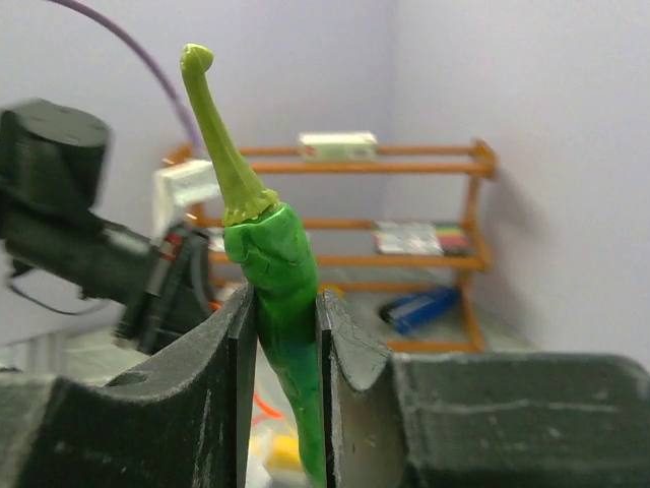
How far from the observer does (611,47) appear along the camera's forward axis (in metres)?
0.53

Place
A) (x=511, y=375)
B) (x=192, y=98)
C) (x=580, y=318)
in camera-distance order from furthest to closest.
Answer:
(x=580, y=318) > (x=192, y=98) > (x=511, y=375)

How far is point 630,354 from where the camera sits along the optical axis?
0.60m

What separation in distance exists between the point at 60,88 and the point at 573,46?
71.0 centimetres

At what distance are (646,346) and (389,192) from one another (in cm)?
56.6

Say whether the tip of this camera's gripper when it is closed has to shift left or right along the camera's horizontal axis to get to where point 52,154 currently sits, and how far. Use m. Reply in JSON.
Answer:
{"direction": "left", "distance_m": 0.169}

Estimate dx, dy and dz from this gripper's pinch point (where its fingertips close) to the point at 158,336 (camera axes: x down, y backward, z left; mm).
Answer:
(53, -187, 117)

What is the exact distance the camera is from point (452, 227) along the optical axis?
0.75m

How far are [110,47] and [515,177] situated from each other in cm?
64.8

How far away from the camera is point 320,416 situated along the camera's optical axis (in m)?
0.15

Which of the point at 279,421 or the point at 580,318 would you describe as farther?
the point at 580,318

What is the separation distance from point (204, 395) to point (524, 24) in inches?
28.00

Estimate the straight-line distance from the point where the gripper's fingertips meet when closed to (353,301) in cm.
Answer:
69.2

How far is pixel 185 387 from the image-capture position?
65mm

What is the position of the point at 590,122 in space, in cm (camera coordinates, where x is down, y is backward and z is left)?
(-15.6, -57.4, -34.0)

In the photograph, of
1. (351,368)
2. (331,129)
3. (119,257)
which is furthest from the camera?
(331,129)

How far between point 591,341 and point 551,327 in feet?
0.21

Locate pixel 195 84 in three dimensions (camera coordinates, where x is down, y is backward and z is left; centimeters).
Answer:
(-3.8, -10.4, 3.1)

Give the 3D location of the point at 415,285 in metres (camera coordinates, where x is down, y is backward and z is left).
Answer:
(0.079, -0.855, -0.173)

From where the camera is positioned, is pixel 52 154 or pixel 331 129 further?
pixel 331 129

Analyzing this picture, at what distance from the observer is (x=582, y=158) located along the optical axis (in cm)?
59.7

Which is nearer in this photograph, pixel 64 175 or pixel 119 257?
pixel 64 175

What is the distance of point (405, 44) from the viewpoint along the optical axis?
2.776 ft

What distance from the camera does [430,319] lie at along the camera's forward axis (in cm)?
77.1

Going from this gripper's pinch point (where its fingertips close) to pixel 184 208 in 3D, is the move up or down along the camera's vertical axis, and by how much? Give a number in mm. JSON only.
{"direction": "up", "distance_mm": 44}

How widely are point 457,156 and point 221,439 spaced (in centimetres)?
71.9

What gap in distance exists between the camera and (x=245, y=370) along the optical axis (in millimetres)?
115
